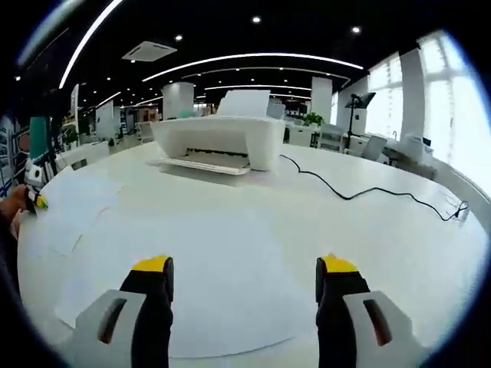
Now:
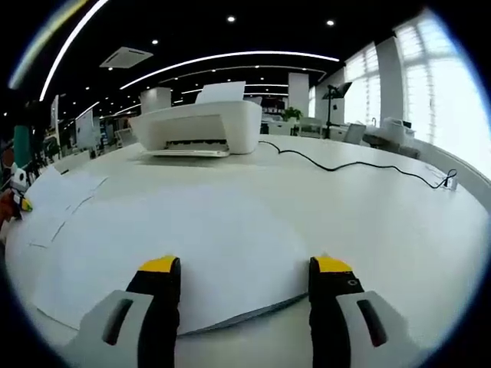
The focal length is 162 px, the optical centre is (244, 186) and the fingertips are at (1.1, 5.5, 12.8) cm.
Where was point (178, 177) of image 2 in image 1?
[197, 195]
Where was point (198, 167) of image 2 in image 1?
[217, 183]
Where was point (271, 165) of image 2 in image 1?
[290, 187]
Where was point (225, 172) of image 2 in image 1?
[244, 193]
